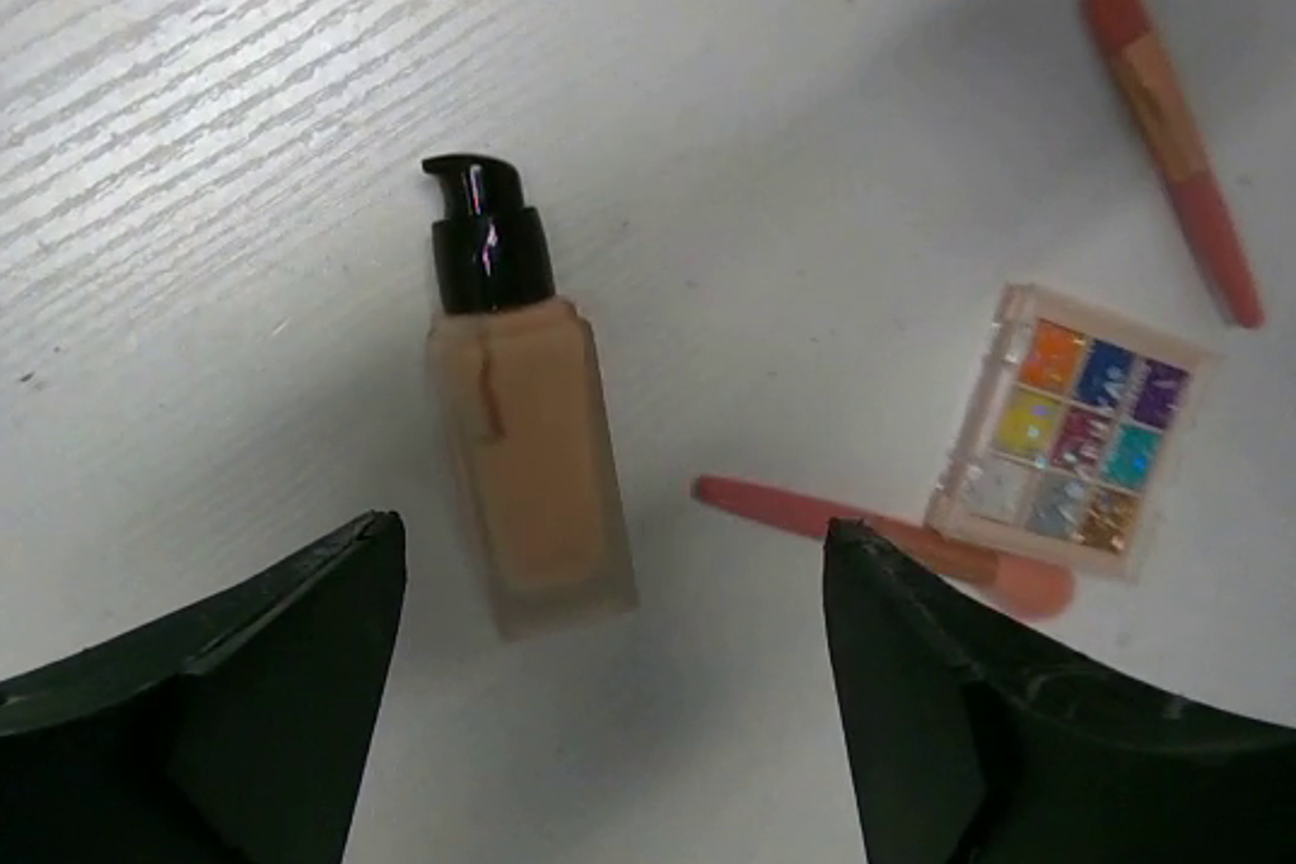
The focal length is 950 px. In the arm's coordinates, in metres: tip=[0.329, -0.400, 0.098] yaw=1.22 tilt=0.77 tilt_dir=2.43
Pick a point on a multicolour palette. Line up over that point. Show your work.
Multicolour palette: at (1067, 445)
Where the gripper would land: (542, 471)
Gap right in the image ≈ 0.154 m
Gap up in the image ≈ -0.007 m, after correcting for the viewing angle (in raw pixels, the point is above the landing spot)
Image right, in the arm's axes = (cos(yaw), sin(yaw)) = (cos(1.22), sin(1.22)) = (0.344, 0.939)
Image up, in the arm's axes = (-sin(yaw), cos(yaw)) = (-0.939, 0.344)
Move = gap right × image right + gap up × image up = 0.154 × (0.344, 0.939) + (-0.007) × (-0.939, 0.344) = (0.060, 0.142) m
Goal = tip + move = (0.329, -0.400) + (0.060, 0.142) = (0.389, -0.258) m
Length of the move = √(0.060² + 0.142²) = 0.154 m
Lined up before moving (within 0.02 m)? 0.154 ≥ 0.02, so no
